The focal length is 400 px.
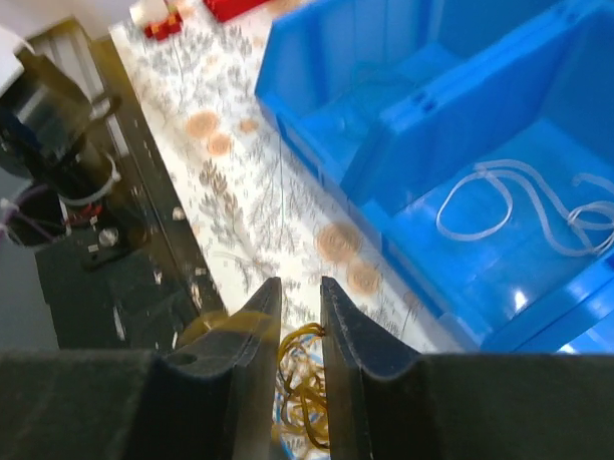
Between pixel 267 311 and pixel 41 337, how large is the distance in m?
0.339

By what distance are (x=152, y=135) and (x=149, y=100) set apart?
5.7 centimetres

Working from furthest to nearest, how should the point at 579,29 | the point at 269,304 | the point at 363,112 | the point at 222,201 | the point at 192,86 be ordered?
the point at 192,86 > the point at 363,112 > the point at 222,201 > the point at 579,29 > the point at 269,304

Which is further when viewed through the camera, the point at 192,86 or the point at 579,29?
the point at 192,86

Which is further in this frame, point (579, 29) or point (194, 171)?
point (194, 171)

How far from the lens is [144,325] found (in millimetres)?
342

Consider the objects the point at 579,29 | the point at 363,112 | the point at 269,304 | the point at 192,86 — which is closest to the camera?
the point at 269,304

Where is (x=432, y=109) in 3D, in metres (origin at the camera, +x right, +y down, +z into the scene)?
(0.086, -0.082, 0.269)

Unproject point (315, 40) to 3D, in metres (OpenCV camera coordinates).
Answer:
(0.008, -0.172, 0.359)

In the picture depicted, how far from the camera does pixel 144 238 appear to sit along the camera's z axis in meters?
0.387

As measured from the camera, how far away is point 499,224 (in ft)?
1.100

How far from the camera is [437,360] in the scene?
3.4 centimetres

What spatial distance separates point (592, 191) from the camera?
337 millimetres

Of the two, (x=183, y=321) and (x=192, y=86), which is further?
(x=192, y=86)

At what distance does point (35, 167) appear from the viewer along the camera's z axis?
0.330 meters

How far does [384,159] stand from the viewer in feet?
0.897

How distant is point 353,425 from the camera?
6.3cm

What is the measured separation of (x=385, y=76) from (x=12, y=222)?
43.4cm

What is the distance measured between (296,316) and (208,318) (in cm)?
8.2

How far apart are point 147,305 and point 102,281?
5.5cm

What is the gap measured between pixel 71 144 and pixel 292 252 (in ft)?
0.705

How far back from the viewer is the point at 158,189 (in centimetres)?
41.7

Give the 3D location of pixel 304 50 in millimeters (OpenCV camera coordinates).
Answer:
(-2, -164, 361)
